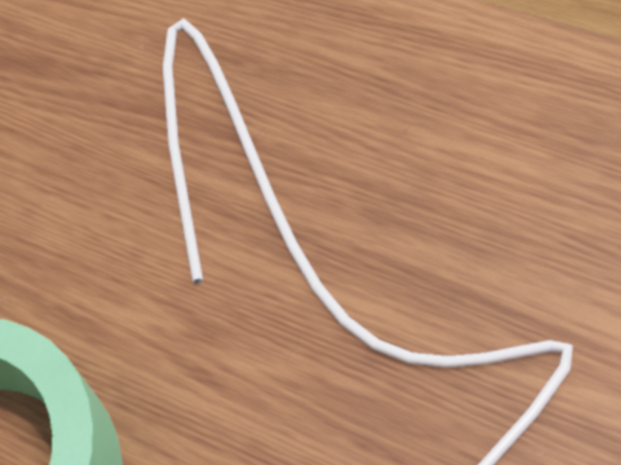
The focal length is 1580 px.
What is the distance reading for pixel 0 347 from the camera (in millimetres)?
463

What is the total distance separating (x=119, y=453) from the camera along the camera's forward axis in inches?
18.03

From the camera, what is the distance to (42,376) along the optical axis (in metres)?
0.453

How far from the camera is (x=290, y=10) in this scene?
54.3 cm

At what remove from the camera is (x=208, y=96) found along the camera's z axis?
20.88 inches

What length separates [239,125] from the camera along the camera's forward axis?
0.515 meters
